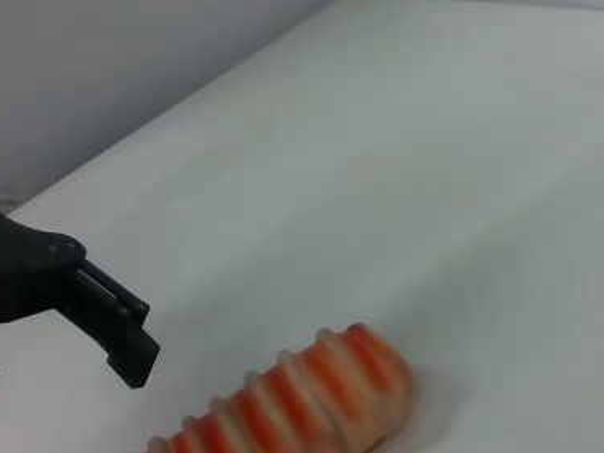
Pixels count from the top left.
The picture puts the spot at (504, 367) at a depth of 411 mm.
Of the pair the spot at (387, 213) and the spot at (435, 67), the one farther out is the spot at (435, 67).
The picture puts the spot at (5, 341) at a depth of 666 mm.
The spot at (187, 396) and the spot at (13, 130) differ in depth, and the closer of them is the spot at (187, 396).
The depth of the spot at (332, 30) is 901 mm.
